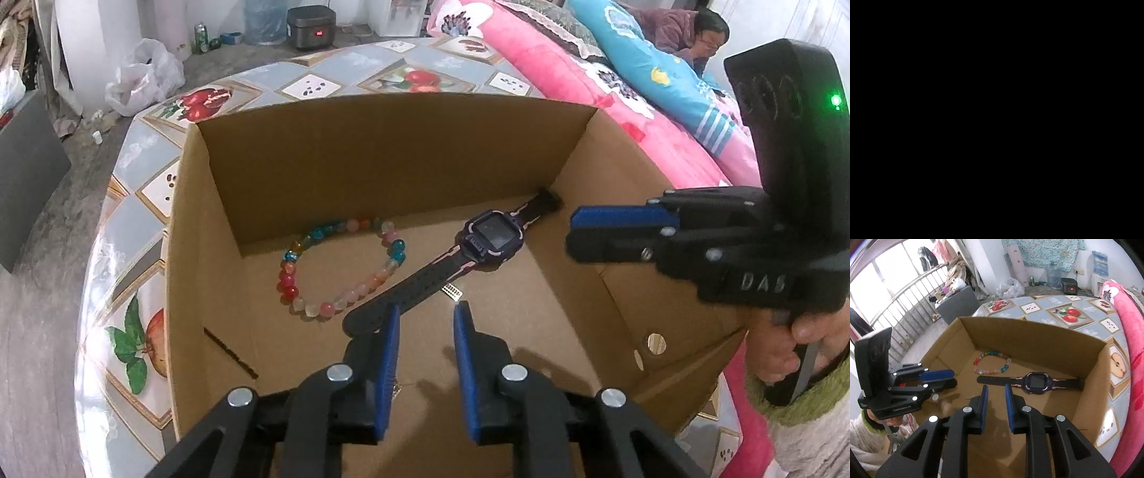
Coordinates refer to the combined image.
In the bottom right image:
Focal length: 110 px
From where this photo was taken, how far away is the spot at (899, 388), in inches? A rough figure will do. It's 4 inches away.
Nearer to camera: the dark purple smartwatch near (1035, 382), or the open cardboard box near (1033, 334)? Going with the open cardboard box.
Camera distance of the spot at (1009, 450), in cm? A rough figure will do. Somewhere near 15 centimeters.
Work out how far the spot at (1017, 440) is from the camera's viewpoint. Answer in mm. Estimated at 157 millimeters.
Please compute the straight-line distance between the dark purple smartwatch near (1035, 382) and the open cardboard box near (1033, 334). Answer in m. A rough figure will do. Roughly 0.09 meters.
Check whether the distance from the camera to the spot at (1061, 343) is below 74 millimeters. no
